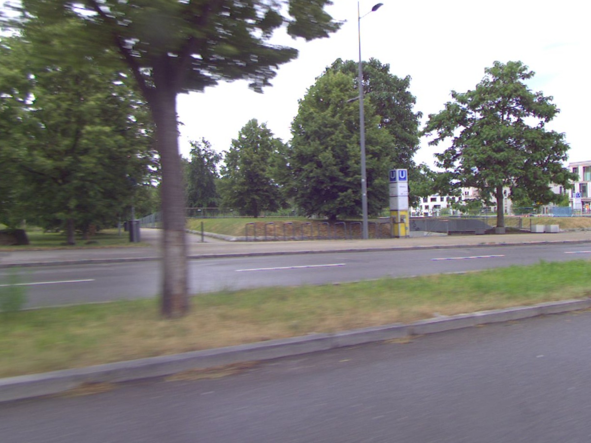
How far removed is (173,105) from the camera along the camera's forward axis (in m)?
5.52

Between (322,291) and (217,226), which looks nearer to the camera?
(322,291)

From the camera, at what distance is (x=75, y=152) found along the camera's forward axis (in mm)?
17930

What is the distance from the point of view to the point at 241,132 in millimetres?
43737

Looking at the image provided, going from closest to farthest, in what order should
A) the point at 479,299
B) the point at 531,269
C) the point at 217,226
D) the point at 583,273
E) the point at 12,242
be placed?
1. the point at 479,299
2. the point at 583,273
3. the point at 531,269
4. the point at 12,242
5. the point at 217,226

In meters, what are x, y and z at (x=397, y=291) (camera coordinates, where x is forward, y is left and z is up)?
(7.37, -1.55, -1.01)

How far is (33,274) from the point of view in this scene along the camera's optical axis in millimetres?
10189

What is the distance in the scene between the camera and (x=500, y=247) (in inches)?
678

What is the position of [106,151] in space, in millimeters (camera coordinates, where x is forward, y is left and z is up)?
(16894, 6585, 2330)

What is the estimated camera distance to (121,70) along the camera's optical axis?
5382mm

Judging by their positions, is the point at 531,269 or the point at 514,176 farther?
the point at 514,176

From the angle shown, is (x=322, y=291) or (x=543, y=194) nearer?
(x=322, y=291)

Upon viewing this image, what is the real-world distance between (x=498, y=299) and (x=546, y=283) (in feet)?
5.88

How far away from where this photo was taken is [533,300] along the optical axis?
685 centimetres

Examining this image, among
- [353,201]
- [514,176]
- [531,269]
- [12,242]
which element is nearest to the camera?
[531,269]

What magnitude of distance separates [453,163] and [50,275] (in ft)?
96.8

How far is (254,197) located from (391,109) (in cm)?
1375

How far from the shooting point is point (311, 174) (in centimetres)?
2645

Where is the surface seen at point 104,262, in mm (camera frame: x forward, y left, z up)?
(12522, 4889, -1001)

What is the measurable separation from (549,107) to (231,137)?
83.1 feet

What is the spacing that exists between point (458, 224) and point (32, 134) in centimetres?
3148

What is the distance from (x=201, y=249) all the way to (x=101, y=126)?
15.3ft

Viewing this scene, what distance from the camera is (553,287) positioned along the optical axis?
7.67 m
